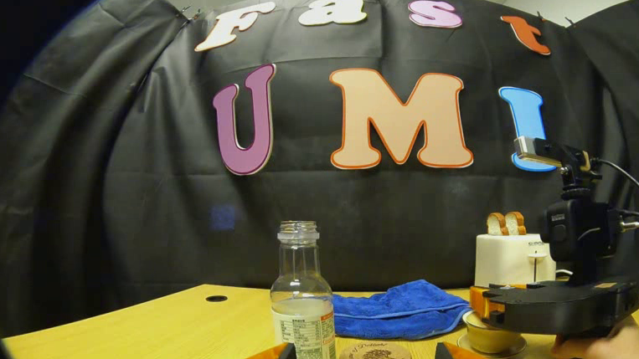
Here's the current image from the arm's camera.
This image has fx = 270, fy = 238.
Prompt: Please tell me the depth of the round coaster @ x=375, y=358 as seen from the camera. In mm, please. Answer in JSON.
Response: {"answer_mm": 254}

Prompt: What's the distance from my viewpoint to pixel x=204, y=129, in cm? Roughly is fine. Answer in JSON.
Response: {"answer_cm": 75}

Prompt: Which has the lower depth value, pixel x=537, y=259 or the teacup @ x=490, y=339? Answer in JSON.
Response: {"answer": "teacup @ x=490, y=339"}

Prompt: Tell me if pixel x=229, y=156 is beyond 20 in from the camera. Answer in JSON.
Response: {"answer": true}

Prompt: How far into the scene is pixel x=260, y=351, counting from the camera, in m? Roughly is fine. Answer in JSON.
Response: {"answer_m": 0.30}

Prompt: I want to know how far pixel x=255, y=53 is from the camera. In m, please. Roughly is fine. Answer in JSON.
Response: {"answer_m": 0.76}

